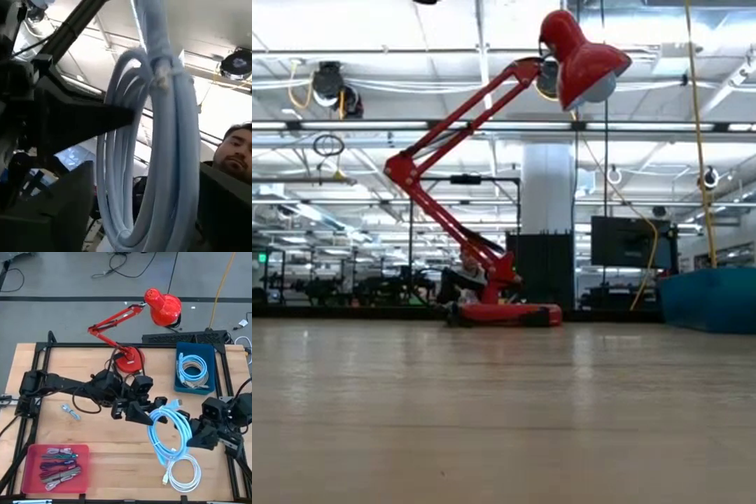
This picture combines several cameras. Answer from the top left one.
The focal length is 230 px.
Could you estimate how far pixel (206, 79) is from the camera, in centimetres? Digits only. 310.2
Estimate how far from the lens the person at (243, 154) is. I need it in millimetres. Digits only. 904
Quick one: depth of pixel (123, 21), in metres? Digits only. 3.342
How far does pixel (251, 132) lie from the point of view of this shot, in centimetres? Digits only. 93.7
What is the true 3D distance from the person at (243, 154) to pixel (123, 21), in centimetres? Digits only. 298.9
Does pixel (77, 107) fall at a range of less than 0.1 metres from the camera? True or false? false
